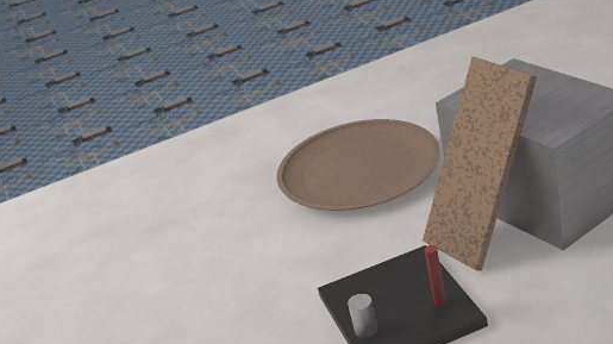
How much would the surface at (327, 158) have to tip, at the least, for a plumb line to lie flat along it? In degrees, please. 90
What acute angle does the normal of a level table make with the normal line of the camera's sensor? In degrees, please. 59
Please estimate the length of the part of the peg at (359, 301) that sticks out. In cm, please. 2.4
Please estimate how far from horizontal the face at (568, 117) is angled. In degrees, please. 0
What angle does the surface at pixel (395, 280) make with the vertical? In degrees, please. 90
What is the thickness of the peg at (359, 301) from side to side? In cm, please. 1.5
